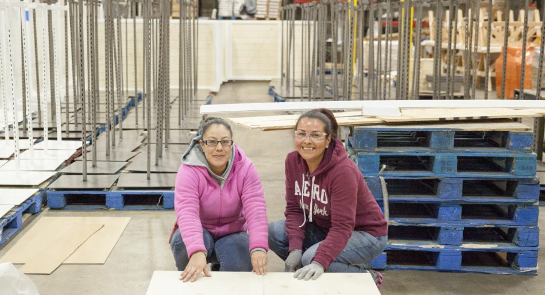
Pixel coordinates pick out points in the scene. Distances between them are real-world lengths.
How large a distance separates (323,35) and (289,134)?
1983mm

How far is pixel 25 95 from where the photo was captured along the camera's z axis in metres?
7.30

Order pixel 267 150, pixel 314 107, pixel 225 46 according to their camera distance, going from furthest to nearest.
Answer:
pixel 225 46 > pixel 267 150 > pixel 314 107

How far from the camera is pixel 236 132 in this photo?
9.64 metres

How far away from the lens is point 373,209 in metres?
3.35

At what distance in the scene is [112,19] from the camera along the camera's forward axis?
23.4 ft

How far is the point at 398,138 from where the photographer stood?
14.4 ft

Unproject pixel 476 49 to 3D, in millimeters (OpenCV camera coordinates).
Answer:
(2215, -1064, 6562)

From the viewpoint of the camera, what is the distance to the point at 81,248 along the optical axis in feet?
14.7

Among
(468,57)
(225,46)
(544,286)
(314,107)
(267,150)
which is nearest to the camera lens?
(544,286)

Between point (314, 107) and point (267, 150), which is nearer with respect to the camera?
point (314, 107)

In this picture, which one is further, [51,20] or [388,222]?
[51,20]

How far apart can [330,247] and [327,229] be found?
351mm

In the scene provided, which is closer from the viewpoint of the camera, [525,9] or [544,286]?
[544,286]

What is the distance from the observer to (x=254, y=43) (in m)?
16.6

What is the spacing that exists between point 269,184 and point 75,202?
1975mm

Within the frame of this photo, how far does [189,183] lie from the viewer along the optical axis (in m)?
3.27

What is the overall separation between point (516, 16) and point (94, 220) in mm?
17616

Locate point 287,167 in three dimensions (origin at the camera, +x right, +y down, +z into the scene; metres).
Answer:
(0.09, 0.11, 3.45)

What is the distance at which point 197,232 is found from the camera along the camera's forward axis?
314cm

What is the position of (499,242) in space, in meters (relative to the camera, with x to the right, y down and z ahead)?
(1.51, 0.63, 4.01)

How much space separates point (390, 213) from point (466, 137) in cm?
83

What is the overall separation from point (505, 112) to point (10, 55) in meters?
4.13
